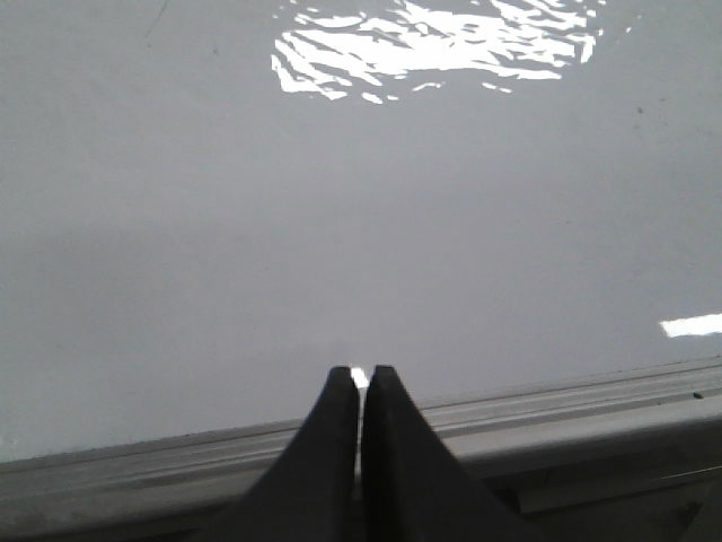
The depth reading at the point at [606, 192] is 19 centimetres.
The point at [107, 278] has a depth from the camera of 16 centimetres.
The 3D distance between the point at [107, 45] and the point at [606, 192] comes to 17 centimetres.
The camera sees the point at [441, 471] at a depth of 8 centimetres.
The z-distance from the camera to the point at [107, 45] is 17 centimetres.
